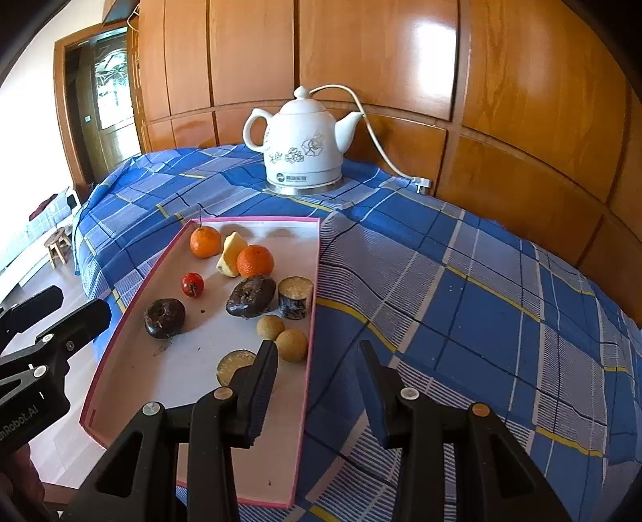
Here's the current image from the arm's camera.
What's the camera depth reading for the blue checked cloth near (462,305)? 25.1 centimetres
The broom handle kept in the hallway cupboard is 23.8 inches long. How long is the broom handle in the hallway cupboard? 23.8 inches
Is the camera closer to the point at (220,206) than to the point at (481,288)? no
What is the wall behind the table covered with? It is covered with shiny brown wooden panels.
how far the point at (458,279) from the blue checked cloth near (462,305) 4.4 centimetres
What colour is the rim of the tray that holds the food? Pink or red
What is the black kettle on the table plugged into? The kettle is white, not black, and its cord runs to a white plug or socket by the wooden wall.
